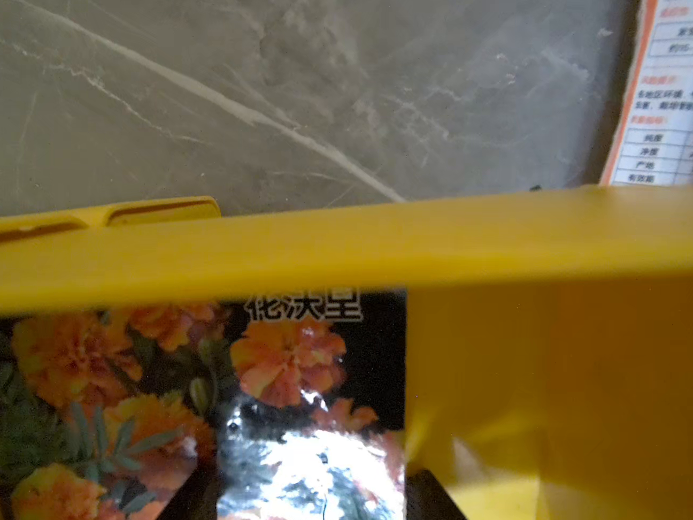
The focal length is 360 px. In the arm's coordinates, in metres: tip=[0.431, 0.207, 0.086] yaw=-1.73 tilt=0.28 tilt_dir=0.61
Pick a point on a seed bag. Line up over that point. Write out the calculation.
Seed bag: pixel (169, 384)
Going straight down, the gripper lands at: (307, 474)
Gap right in the image ≈ -0.038 m
Gap up in the image ≈ 0.022 m
Image right, in the arm's axes = (cos(yaw), sin(yaw)) = (cos(-1.73), sin(-1.73)) = (-0.159, -0.987)
Image up, in the arm's axes = (-sin(yaw), cos(yaw)) = (0.987, -0.159)
Move = gap right × image right + gap up × image up = -0.038 × (-0.159, -0.987) + 0.022 × (0.987, -0.159) = (0.028, 0.034) m
Goal = tip + move = (0.431, 0.207) + (0.028, 0.034) = (0.459, 0.241) m
Length of the move = √(0.028² + 0.034²) = 0.044 m
Already lined up (within 0.02 m)? 0.044 ≥ 0.02, so no
